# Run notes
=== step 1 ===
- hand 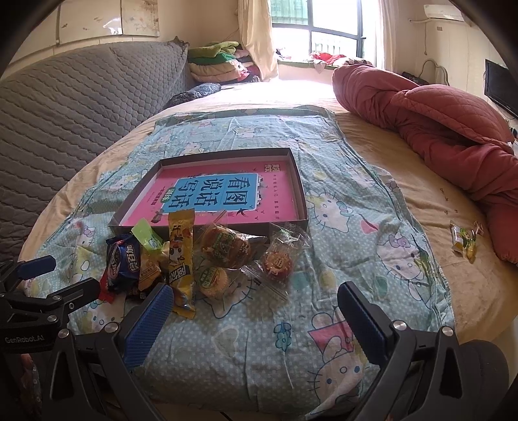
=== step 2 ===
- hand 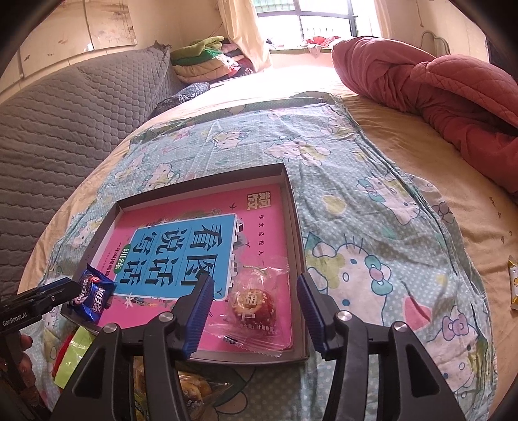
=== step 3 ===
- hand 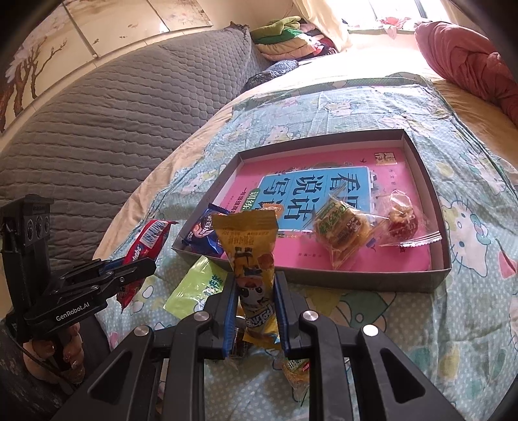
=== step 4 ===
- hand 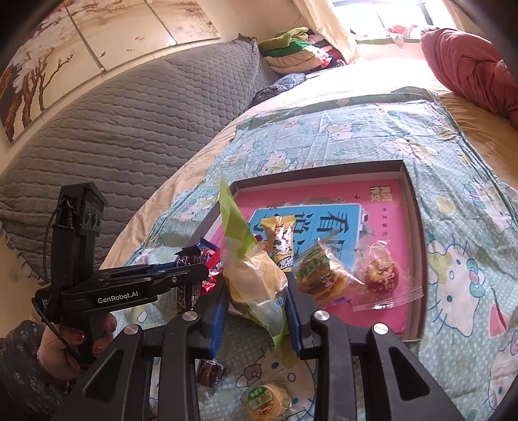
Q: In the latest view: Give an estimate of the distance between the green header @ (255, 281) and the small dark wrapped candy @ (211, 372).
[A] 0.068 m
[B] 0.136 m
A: [B]
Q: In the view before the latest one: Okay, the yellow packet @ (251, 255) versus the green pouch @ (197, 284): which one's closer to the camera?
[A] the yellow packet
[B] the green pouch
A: [A]
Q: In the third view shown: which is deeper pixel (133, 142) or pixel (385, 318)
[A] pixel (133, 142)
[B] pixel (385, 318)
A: [A]
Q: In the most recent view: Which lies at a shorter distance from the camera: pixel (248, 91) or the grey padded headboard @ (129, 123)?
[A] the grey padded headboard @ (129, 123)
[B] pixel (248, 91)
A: [A]
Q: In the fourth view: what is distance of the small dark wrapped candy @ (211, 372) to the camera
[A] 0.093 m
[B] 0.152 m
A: [B]
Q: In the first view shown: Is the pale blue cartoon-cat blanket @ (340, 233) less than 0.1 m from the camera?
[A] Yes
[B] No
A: [B]
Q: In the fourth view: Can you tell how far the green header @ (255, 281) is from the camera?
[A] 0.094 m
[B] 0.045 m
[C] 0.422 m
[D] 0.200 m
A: [A]
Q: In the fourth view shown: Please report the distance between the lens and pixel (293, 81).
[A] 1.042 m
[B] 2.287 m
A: [A]
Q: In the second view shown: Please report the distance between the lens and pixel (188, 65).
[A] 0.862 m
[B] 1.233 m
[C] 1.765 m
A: [B]
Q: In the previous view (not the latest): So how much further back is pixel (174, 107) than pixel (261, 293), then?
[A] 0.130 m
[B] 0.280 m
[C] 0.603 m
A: [C]
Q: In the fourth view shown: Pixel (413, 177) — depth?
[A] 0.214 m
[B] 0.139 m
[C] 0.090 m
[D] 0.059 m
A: [A]
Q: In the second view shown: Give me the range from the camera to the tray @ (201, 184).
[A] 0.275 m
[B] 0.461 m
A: [A]
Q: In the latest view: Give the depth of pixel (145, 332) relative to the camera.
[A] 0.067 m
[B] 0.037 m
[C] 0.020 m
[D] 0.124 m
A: [A]
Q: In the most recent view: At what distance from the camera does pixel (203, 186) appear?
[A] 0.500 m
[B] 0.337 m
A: [A]
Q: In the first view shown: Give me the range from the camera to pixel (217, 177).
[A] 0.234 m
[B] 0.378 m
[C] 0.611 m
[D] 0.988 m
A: [B]
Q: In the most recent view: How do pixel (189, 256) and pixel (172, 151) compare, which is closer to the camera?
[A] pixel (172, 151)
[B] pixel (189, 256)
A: [B]
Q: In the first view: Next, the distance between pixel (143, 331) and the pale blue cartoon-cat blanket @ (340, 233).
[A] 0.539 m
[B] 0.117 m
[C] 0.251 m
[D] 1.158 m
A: [C]
